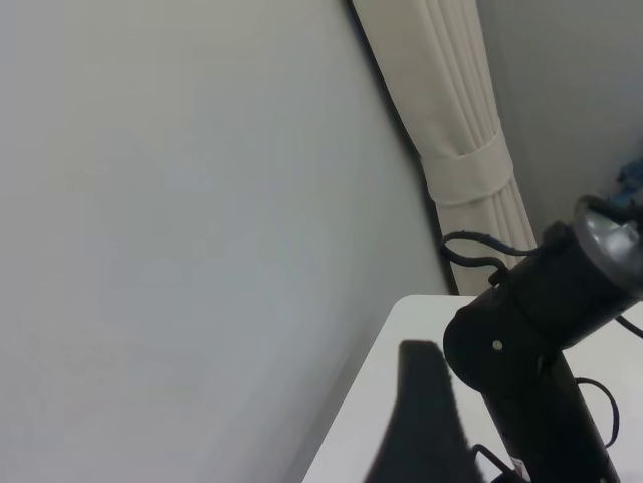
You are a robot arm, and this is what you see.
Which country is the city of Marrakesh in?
Marrakesh is in Morocco.
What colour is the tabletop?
The tabletop is white.
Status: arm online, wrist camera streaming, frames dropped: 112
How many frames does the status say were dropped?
The status says 112 frames were dropped.
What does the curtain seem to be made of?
Fabric
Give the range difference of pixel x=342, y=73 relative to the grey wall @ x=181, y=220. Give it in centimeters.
32.7 centimeters
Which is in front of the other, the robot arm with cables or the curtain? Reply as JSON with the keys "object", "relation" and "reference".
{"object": "robot arm", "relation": "in front of", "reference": "curtain"}
